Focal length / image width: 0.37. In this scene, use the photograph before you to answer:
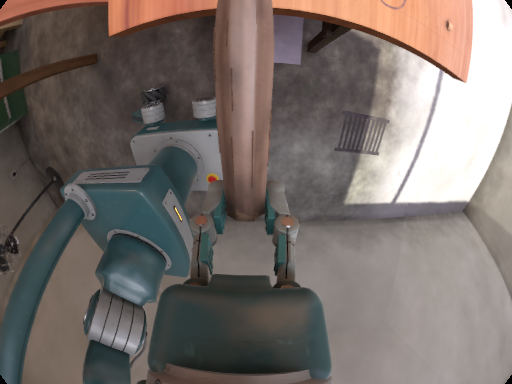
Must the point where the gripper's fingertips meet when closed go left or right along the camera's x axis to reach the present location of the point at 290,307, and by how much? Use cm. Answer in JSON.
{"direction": "right", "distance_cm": 1.7}

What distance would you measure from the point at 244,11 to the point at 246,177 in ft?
0.25

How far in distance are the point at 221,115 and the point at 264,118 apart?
19 mm

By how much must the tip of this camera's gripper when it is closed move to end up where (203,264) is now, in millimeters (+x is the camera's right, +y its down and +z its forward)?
(-17, 27, -42)

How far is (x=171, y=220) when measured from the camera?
30.7 cm

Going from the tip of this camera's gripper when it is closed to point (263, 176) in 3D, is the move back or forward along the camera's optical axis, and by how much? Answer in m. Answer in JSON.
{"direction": "back", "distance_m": 0.021}

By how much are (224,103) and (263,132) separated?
0.02 m

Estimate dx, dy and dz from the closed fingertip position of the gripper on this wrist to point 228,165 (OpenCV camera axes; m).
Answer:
(-0.007, -0.018, -0.028)

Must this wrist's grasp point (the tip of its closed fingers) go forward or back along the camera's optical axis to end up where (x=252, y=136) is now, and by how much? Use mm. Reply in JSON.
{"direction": "back", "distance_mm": 40}

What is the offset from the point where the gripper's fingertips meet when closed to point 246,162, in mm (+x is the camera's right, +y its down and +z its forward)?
(2, -19, -32)

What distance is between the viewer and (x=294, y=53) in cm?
75.9

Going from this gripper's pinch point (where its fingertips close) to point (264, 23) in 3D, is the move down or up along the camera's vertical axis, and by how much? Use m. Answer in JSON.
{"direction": "up", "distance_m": 0.072}

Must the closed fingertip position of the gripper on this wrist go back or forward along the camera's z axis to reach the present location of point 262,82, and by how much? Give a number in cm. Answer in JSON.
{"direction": "back", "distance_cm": 5.1}

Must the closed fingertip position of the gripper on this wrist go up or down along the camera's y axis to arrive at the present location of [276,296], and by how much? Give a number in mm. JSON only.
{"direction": "down", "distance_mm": 28}

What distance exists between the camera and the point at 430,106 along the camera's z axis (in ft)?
2.75

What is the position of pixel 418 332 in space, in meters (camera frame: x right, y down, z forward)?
(1.109, 0.959, 0.686)

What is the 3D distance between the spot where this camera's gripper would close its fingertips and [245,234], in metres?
1.34

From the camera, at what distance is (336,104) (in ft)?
3.04

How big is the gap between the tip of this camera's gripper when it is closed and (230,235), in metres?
1.34

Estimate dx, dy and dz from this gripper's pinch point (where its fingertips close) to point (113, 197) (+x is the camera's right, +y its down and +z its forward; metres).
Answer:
(-0.231, 0.004, 0.133)
